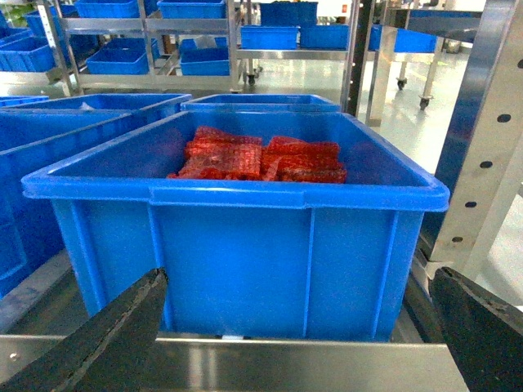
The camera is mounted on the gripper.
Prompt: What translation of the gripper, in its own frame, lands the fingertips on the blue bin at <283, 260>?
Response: Using the gripper's own axes, the move from the fingertips to the blue bin at <283, 260> is 0.4 cm right, 11.4 cm down and 14.2 cm forward.

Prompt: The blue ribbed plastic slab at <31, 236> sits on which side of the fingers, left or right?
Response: My answer: left.

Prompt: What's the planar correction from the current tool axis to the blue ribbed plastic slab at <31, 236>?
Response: It's 29.7 cm left and 16.4 cm down in the gripper's frame.

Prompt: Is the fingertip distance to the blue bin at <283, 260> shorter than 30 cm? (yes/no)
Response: Yes

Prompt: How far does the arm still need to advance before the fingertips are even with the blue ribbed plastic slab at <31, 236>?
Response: 24.1 cm.

